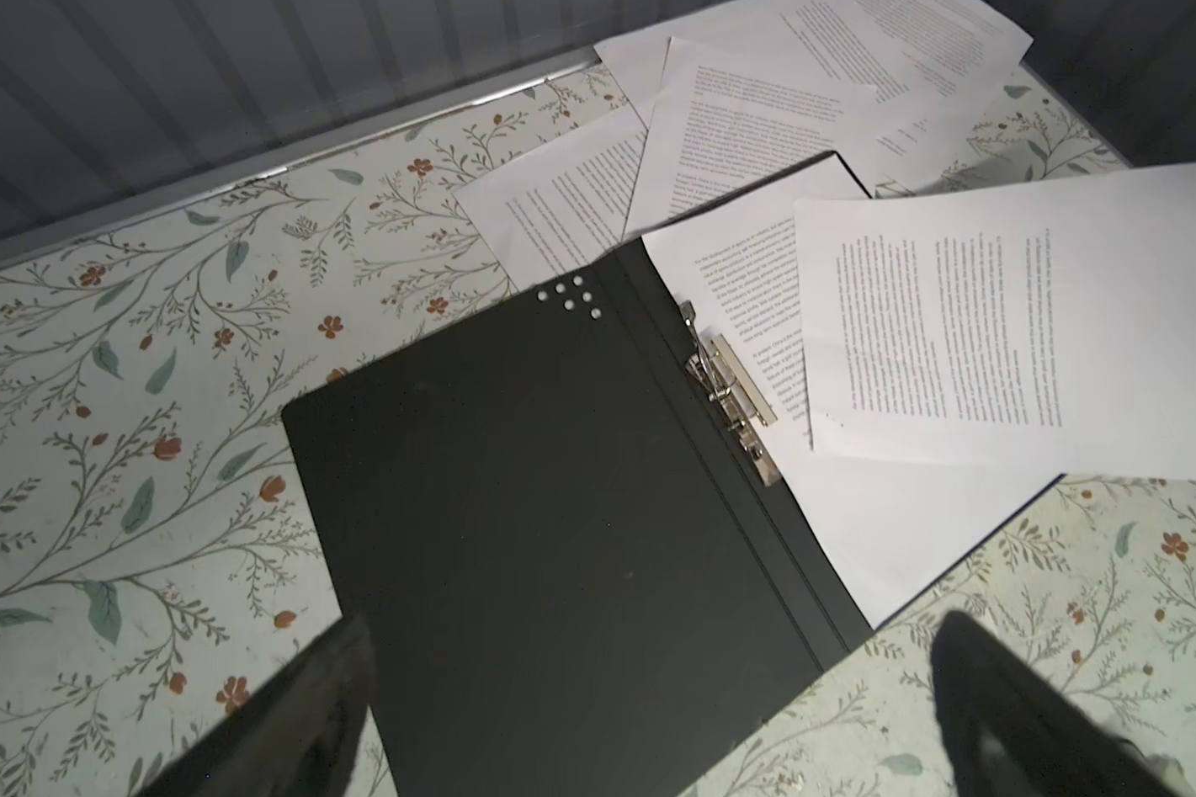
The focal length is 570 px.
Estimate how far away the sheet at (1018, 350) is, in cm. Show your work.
Real size ≈ 19.8 cm
Edge pixels: (1014, 185), (1021, 464)
Size in the image = √((1021 − 1014)² + (464 − 185)²) = 279 px
Distance from the camera = focal length × real size / size in the image = 570 × 19.8 / 279 = 40.5 cm
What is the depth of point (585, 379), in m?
0.41
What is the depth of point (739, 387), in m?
0.40
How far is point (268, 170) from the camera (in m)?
0.47
